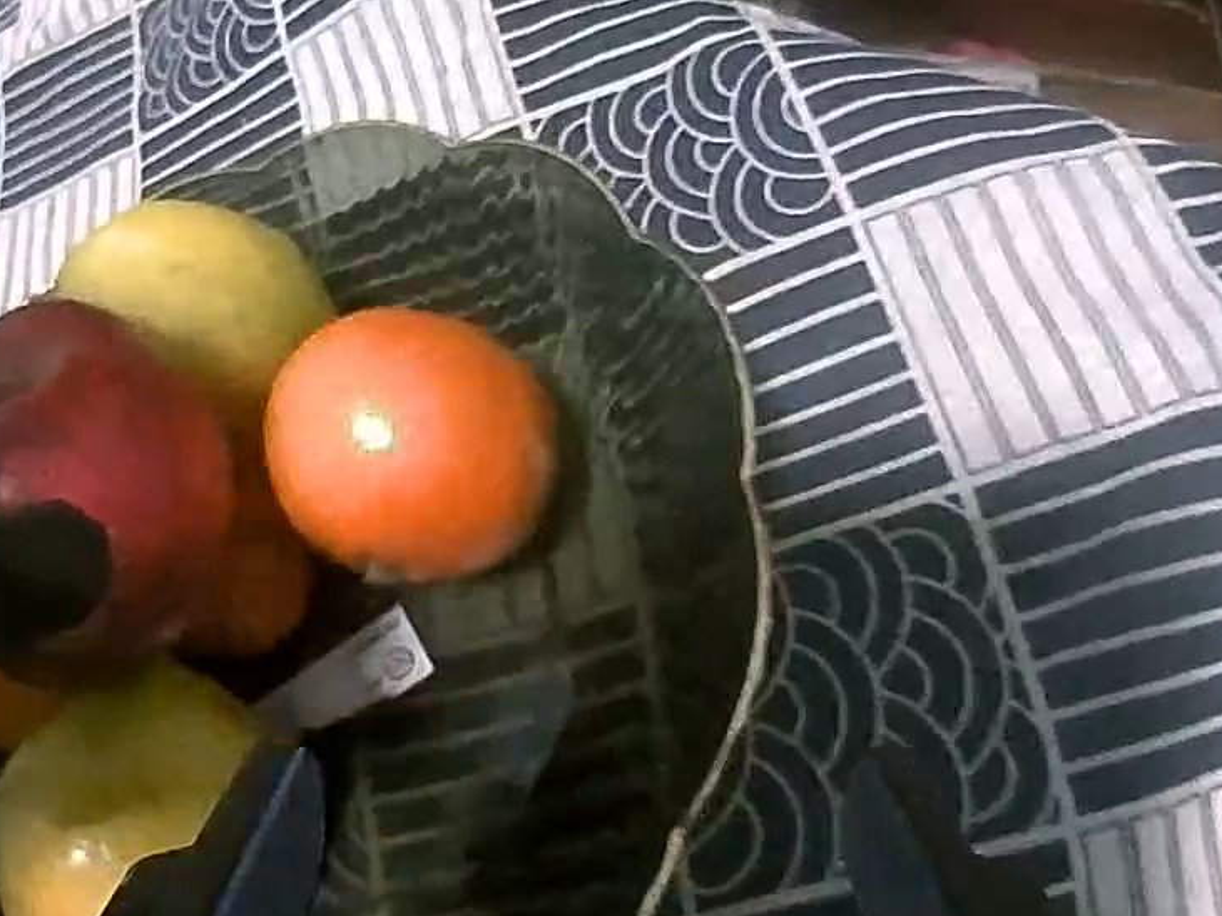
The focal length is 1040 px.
If the robot grabbed at the view's centre and missed the small orange at x=412, y=438, on which side of the small orange at x=412, y=438 did that attempt land, right or left?
[a] left
[b] right

[b] right

Loading items starting from the right side of the image, is the red apple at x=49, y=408 loaded after or before the small orange at x=412, y=438?
[a] before
[b] after

[b] after

In a left-right mirrored copy of this photo, which side shows the red apple, left or right?
[a] left
[b] right

[b] right

